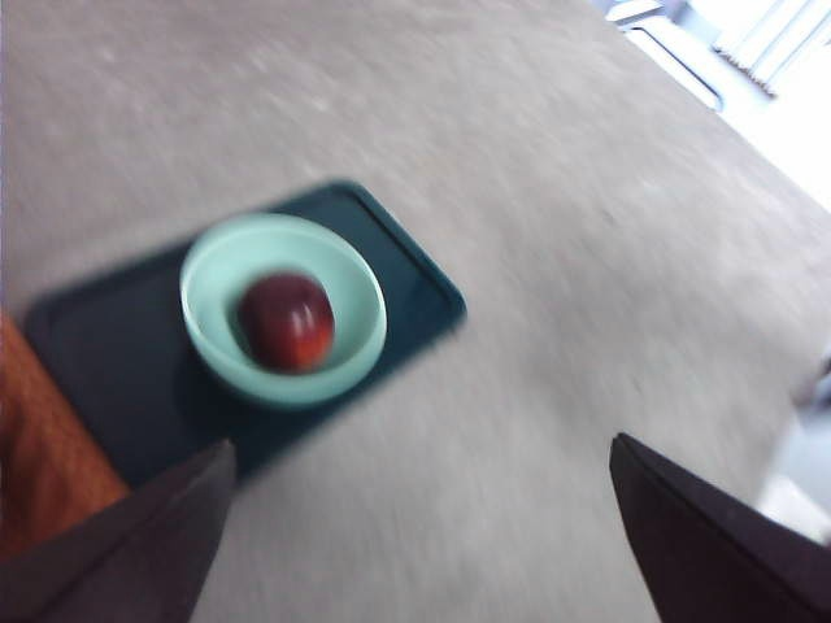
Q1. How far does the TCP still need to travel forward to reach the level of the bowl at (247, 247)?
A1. About 27.1 centimeters.

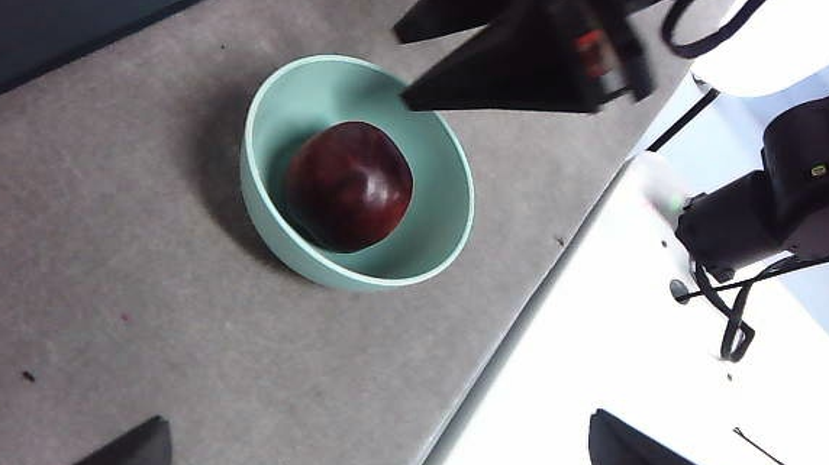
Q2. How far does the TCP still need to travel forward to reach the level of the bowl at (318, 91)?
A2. About 24.1 centimeters.

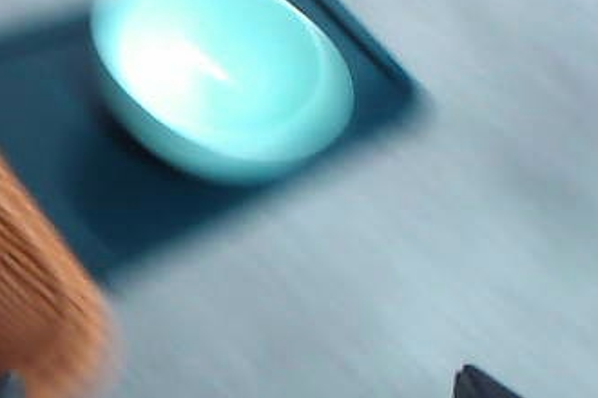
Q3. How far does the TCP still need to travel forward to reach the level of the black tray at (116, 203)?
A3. About 27.5 centimeters.

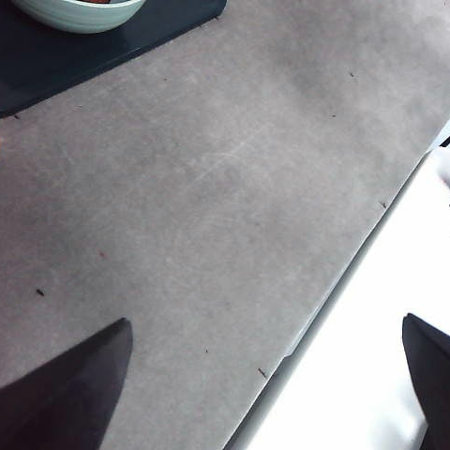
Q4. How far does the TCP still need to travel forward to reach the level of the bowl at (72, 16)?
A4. About 21.6 centimeters.

